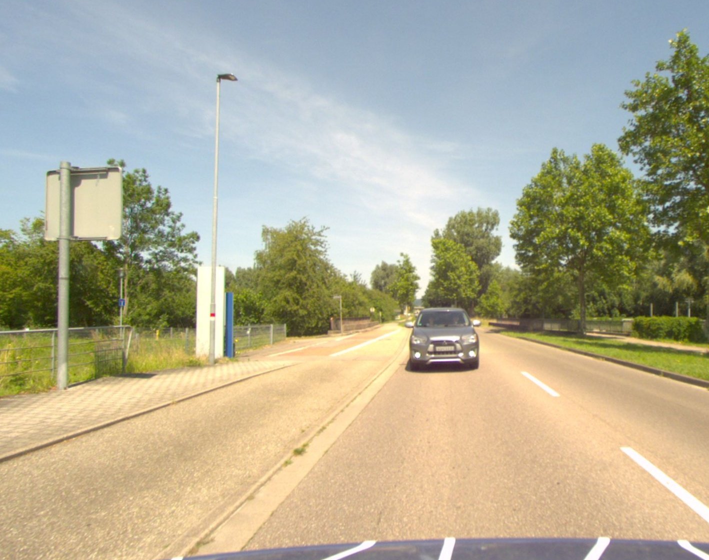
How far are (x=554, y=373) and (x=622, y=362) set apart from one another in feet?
10.4

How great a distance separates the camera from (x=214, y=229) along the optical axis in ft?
46.0

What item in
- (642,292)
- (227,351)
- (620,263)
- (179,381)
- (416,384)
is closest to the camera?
(416,384)

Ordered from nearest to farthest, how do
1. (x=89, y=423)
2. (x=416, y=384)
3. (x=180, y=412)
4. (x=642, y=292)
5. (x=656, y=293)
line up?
(x=89, y=423), (x=180, y=412), (x=416, y=384), (x=656, y=293), (x=642, y=292)

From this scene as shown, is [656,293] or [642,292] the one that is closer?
[656,293]

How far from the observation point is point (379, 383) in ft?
34.4

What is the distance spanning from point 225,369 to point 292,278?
74.8 feet

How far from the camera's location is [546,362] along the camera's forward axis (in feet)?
44.8

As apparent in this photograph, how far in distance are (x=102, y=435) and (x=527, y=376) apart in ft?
28.1

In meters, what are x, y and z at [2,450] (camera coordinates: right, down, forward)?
(-3.80, 1.93, 5.91)

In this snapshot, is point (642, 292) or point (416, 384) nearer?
point (416, 384)

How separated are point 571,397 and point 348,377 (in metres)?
5.36

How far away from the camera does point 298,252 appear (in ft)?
116

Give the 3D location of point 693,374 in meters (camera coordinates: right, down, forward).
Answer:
(8.52, 2.35, 9.87)

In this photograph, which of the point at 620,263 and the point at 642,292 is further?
the point at 642,292

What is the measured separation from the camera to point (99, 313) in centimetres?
4178

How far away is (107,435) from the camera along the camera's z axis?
650 cm

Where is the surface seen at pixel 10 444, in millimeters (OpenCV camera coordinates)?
(-3872, 1947, 6151)

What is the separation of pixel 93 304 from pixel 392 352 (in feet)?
96.9

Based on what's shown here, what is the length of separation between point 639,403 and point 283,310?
29406 millimetres

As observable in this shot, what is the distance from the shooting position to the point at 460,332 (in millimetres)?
12086

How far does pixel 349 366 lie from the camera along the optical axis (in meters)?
13.7

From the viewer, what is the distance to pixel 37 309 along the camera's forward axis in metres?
41.8
